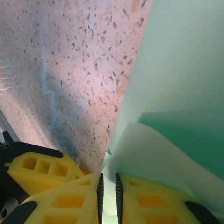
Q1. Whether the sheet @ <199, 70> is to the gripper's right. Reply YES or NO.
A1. YES

